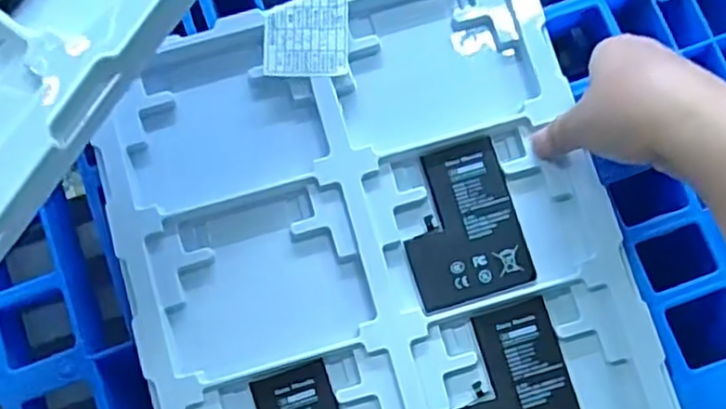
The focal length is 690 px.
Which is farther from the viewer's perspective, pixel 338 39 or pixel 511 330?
pixel 338 39

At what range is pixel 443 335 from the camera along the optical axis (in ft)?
1.264

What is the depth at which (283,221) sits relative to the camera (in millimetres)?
408

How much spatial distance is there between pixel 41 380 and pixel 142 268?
89mm

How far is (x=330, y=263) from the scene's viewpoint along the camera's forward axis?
401 millimetres

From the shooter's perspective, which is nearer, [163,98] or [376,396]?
[376,396]

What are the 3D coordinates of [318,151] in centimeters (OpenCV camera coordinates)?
(-2.6, -3.1, 41.6)

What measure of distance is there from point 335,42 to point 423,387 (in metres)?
0.210

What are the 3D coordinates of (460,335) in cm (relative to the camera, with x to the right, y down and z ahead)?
(5.6, 7.5, 38.6)

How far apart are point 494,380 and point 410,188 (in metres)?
0.121

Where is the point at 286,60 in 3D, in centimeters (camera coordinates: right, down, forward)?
(-4.5, -8.5, 42.2)

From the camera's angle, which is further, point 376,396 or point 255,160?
point 255,160

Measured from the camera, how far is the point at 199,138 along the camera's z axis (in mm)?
424

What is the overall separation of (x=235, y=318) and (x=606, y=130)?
225 mm

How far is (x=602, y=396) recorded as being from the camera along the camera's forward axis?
14.84 inches

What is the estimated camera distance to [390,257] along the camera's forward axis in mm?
396

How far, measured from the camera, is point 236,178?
41.4 centimetres

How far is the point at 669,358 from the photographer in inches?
15.03

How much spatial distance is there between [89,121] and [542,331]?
260 mm

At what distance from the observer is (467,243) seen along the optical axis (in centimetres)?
39.8

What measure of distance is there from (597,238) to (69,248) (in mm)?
320
